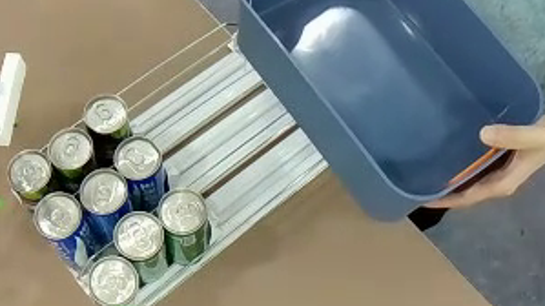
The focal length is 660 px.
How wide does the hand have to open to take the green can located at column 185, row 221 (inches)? 1.8 in
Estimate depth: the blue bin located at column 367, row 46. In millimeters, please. 707 mm
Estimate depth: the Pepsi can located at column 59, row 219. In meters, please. 0.644 m
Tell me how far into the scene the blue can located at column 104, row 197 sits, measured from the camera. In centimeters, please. 66.3 cm
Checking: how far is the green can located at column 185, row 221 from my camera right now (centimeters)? 66.7 cm
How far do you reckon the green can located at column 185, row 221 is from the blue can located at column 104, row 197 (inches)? 3.5 in
